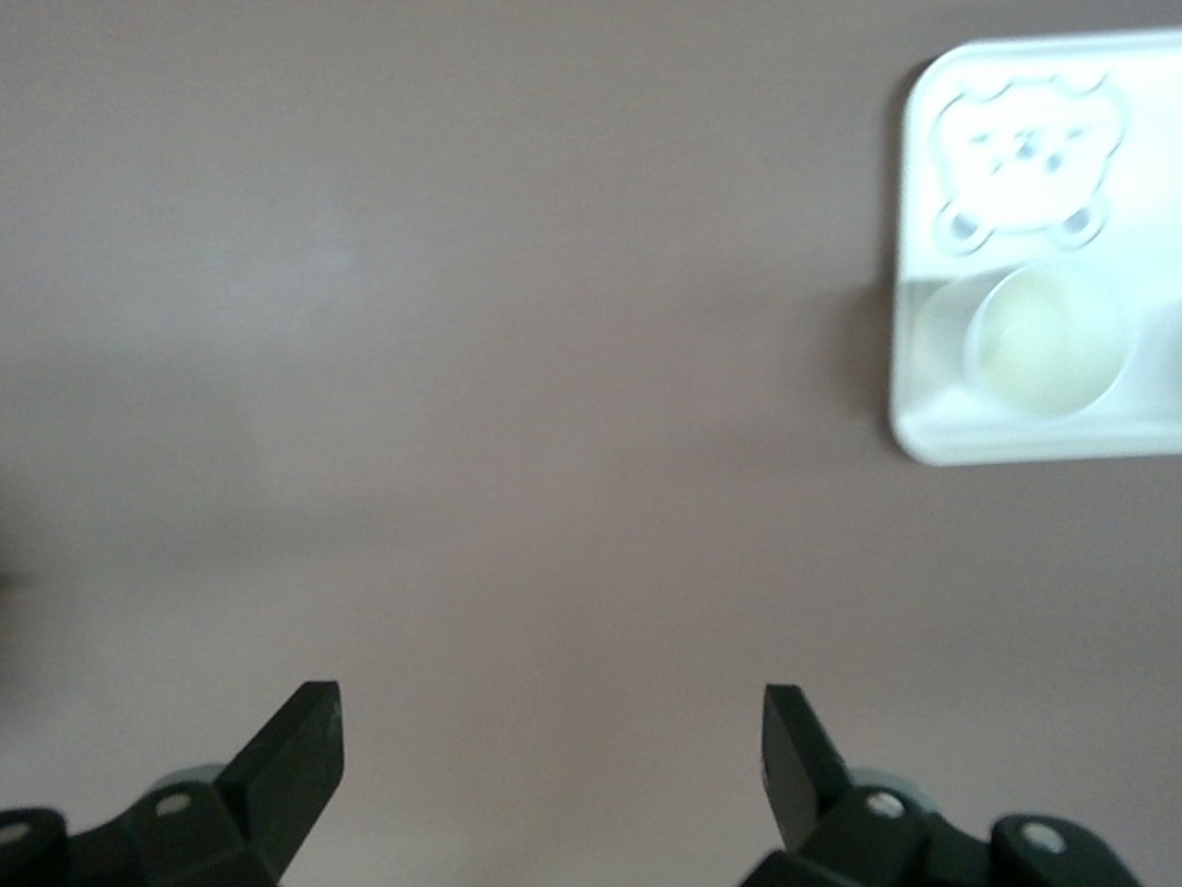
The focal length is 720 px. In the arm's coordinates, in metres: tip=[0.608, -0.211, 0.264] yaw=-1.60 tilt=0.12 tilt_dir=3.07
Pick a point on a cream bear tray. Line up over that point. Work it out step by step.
Cream bear tray: at (1040, 143)
Spot straight below the gripper: (581, 463)
Error right in the picture ≈ 0.249 m
Error up in the picture ≈ 0.174 m
Picture right, in the arm's axes = (cos(yaw), sin(yaw)) = (cos(-1.60), sin(-1.60)) = (-0.029, -1.000)
Picture up, in the arm's axes = (-sin(yaw), cos(yaw)) = (1.000, -0.029)
Move = error right × picture right + error up × picture up = 0.249 × (-0.029, -1.000) + 0.174 × (1.000, -0.029) = (0.167, -0.254) m
New position = tip + move = (0.608, -0.211) + (0.167, -0.254) = (0.775, -0.465) m
Length of the move = √(0.167² + (-0.254)²) = 0.304 m
Lined up before the move (within 0.02 m)? 0.304 ≥ 0.02, so no
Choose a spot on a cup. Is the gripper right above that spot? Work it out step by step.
Cup: at (1037, 337)
Spot straight below the gripper: (581, 463)
Error right in the picture ≈ 0.251 m
Error up in the picture ≈ 0.072 m
Picture right, in the arm's axes = (cos(yaw), sin(yaw)) = (cos(-1.60), sin(-1.60)) = (-0.029, -1.000)
Picture up, in the arm's axes = (-sin(yaw), cos(yaw)) = (1.000, -0.029)
Move = error right × picture right + error up × picture up = 0.251 × (-0.029, -1.000) + 0.072 × (1.000, -0.029) = (0.065, -0.253) m
New position = tip + move = (0.608, -0.211) + (0.065, -0.253) = (0.673, -0.464) m
Length of the move = √(0.065² + (-0.253)²) = 0.261 m
Lined up (within 0.02 m)? 0.261 ≥ 0.02, so no
